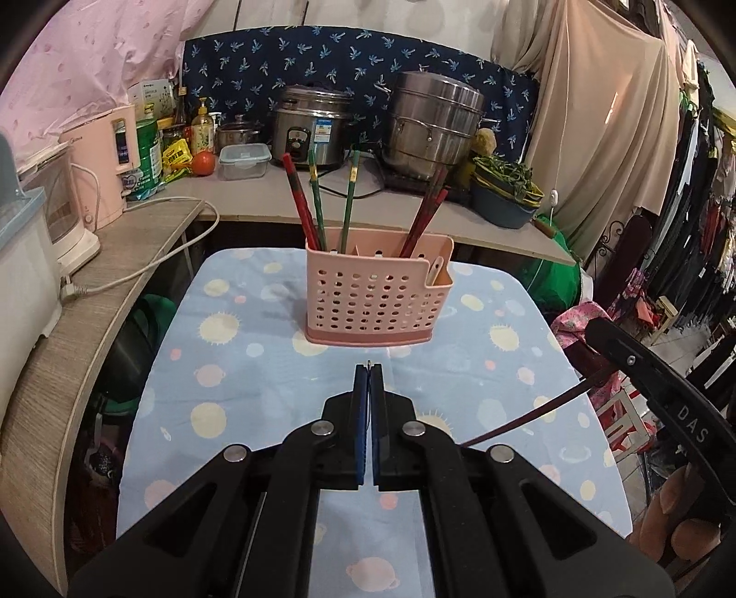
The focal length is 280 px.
Q: Which has the larger depth value, the basket at (366,297) or the steel steamer pot at (435,113)? Answer in a sentence.
A: Between the basket at (366,297) and the steel steamer pot at (435,113), the more distant from the lens is the steel steamer pot.
Q: Quick check: width of the basket at (366,297)? Answer in a sentence.
A: Side to side, the width of the basket at (366,297) is about 17.8 centimeters.
